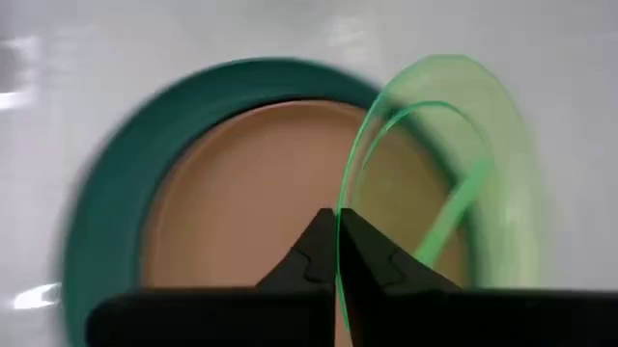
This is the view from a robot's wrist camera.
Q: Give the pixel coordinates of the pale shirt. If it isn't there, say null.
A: null
